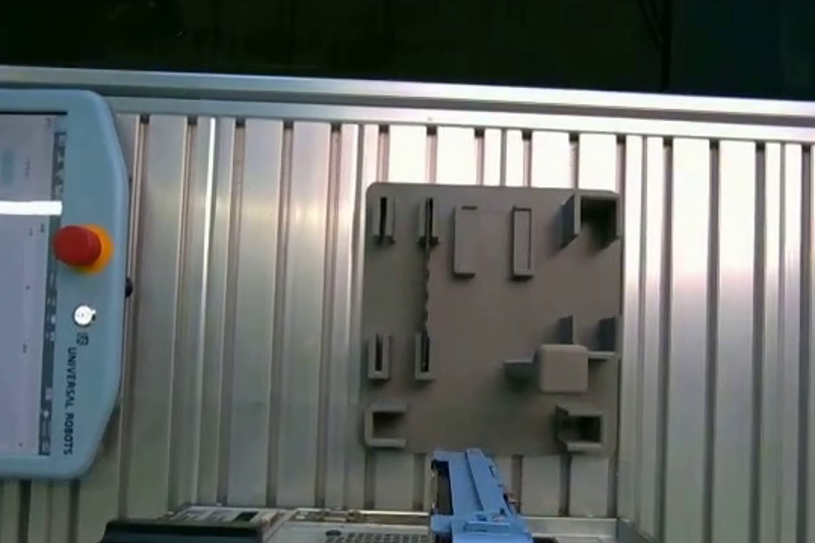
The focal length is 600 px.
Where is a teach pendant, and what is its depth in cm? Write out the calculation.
Location: (18, 280)
Edges: (43, 91), (43, 478)
Size in the image = 478 − 91 = 387 px
Real size ≈ 29.1 cm
Distance from the camera = focal length × real size ÷ size in the image = 600 × 29.1 ÷ 387 = 45.1 cm
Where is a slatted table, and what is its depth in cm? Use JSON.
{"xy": [774, 357], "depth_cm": 49.6}
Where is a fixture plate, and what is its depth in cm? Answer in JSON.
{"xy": [490, 319], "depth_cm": 48.3}
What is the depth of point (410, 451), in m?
0.48
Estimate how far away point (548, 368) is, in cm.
34.5
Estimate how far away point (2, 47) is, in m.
1.28
